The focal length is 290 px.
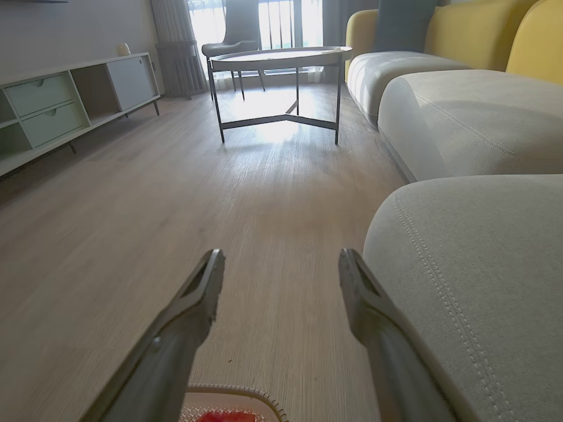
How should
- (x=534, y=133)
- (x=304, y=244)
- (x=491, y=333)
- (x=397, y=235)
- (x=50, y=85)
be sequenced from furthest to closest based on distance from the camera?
(x=50, y=85) → (x=304, y=244) → (x=534, y=133) → (x=397, y=235) → (x=491, y=333)

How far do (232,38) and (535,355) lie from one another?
331.8 cm

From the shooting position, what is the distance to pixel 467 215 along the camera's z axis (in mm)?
370

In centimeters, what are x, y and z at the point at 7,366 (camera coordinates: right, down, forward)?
(-61.1, 34.6, 61.7)

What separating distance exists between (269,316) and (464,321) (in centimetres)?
47.3

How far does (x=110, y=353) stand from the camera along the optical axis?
627 millimetres

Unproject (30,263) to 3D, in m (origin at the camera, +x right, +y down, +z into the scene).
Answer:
(-0.817, 0.171, 0.918)

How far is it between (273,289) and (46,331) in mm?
566

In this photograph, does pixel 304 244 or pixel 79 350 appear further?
pixel 304 244

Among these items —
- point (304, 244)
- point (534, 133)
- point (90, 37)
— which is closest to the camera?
point (534, 133)

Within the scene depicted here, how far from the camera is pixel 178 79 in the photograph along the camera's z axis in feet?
9.79

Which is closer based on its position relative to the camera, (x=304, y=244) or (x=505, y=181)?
(x=505, y=181)

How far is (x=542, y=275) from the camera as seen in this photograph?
0.876 feet

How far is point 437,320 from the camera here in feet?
0.96

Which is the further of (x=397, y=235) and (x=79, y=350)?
(x=79, y=350)

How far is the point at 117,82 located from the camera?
185.6cm

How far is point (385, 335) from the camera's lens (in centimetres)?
7.4

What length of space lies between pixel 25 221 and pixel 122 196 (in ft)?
1.25

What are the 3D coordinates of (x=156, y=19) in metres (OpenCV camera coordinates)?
(-1.282, -1.970, 2.910)

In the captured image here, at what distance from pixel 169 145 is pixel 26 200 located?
766mm

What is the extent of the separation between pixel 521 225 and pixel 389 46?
7.838 ft

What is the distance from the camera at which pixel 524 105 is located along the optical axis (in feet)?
2.28

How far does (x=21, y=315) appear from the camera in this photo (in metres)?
0.74
